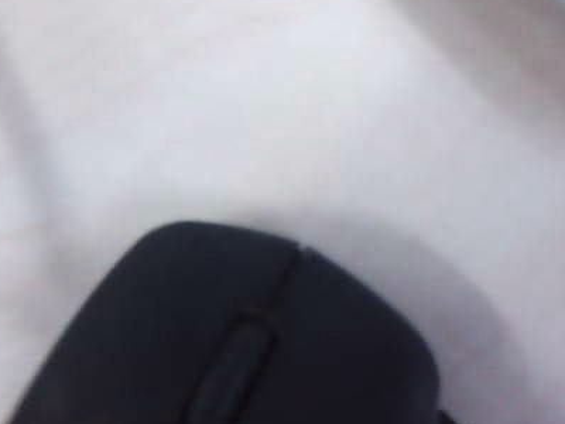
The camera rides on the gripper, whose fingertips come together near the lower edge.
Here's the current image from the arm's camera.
Question: How big is the sideways gap from the hand to the mouse, and which way? Tell me briefly.
Answer: 0.8 cm right.

Question: Guess how far the mouse is from the lens. Tell me briefly.
Answer: Looks like 9.0 cm.

